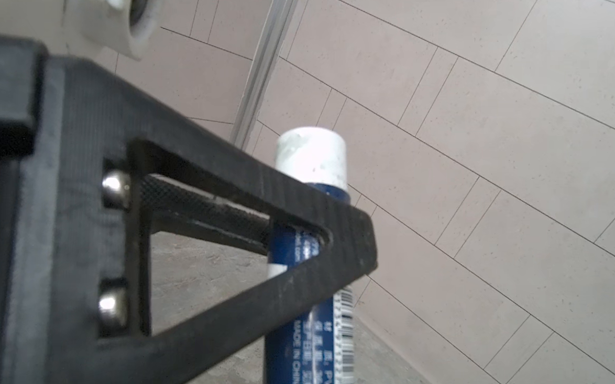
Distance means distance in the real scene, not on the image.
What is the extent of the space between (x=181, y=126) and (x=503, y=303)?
0.622 metres

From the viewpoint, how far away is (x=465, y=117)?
0.578 m

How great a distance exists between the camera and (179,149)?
0.250 ft

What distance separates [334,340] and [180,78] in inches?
25.60

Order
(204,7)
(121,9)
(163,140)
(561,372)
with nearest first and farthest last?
(163,140) → (121,9) → (561,372) → (204,7)

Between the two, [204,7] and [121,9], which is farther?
[204,7]

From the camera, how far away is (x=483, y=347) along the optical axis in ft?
1.895

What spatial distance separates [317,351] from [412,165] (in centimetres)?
57.8

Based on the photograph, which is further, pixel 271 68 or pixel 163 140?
pixel 271 68

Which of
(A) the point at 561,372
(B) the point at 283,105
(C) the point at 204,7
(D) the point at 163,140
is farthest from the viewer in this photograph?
(B) the point at 283,105

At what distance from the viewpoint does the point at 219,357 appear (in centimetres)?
6.7

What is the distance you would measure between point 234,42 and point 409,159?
15.45 inches

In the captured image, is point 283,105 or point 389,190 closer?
point 389,190

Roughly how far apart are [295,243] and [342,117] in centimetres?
62.1

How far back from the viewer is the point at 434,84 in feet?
1.975

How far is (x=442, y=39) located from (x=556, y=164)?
25.3cm

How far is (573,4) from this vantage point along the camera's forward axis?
1.641 feet

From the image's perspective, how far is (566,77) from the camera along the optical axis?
50.6 centimetres

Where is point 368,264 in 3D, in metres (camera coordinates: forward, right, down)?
(0.094, 0.016, 0.019)

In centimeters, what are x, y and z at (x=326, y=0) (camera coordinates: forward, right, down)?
(69.9, 3.6, -33.6)

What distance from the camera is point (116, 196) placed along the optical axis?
67 millimetres

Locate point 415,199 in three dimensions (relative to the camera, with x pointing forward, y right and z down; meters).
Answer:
(0.629, 0.193, 0.016)

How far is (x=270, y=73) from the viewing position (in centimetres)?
77.6
